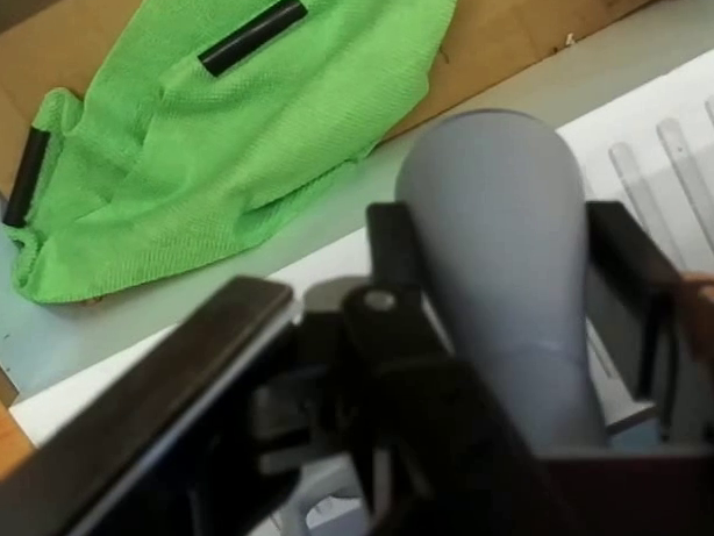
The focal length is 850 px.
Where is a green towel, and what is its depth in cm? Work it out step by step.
Location: (194, 152)
Opposite edges: (136, 14), (317, 195)
Apparent size = √((317 − 136)² + (195 − 14)²) = 256 px
Actual size ≈ 11.3 cm
Distance from the camera = focal length × actual size ÷ apparent size = 850 × 11.3 ÷ 256 = 37.5 cm
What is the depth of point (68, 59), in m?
0.385
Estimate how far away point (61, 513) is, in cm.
8.4
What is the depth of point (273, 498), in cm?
11.8
